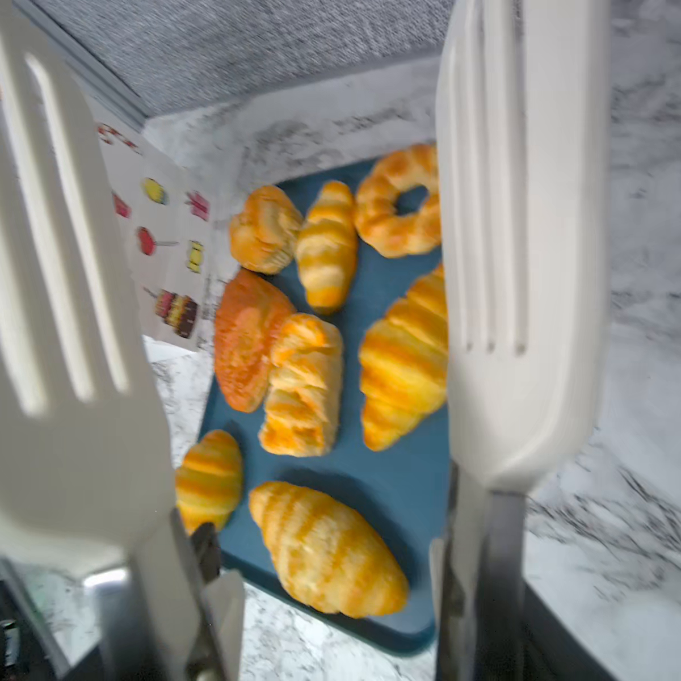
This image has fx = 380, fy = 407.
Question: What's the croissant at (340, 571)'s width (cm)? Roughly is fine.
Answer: Around 7 centimetres, I'd say.

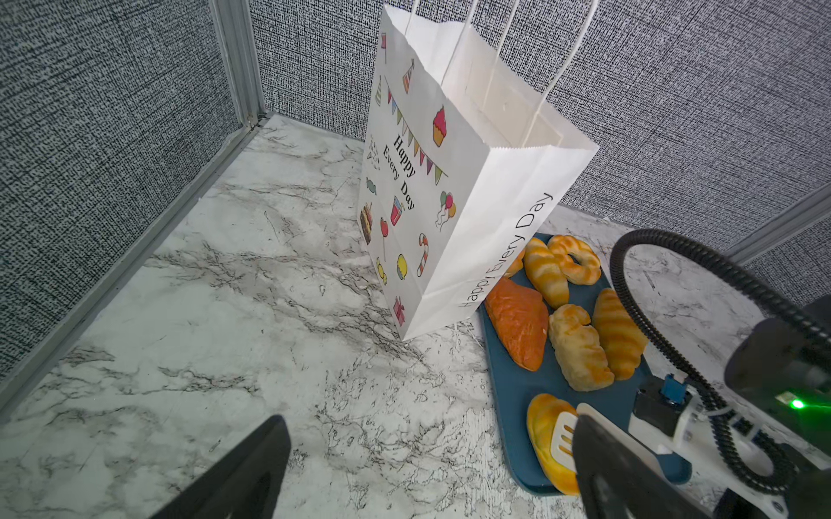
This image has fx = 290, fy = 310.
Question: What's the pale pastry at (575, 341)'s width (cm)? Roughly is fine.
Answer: Around 6 centimetres, I'd say.

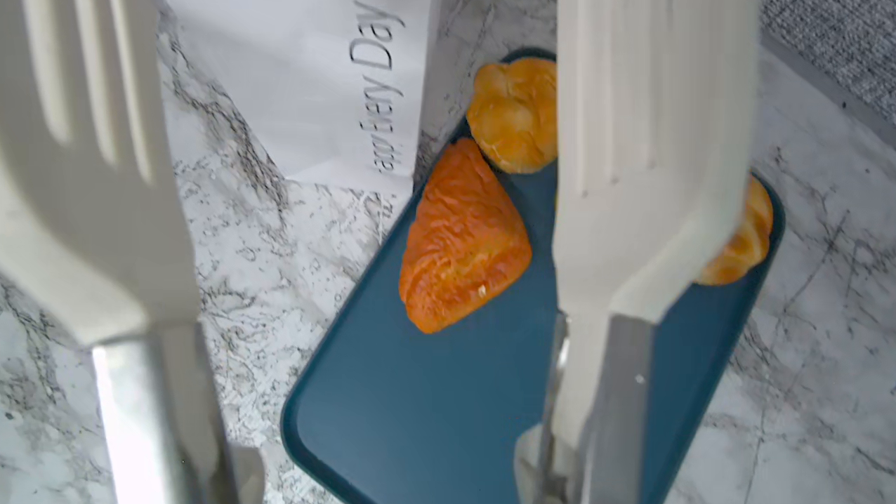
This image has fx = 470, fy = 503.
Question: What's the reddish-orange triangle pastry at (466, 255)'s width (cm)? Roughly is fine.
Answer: Around 10 centimetres, I'd say.

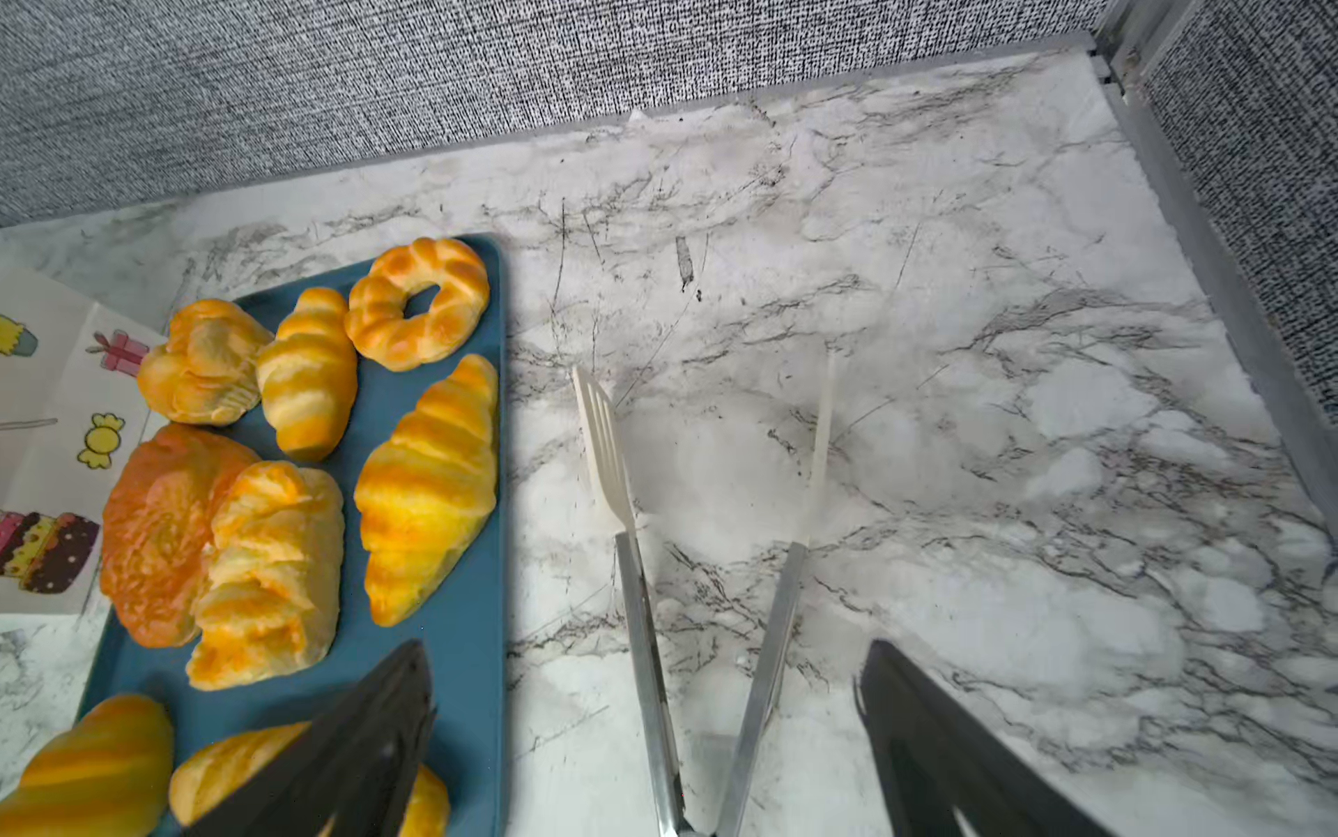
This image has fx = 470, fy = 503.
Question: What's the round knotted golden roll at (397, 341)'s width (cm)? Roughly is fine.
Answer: Around 10 centimetres, I'd say.

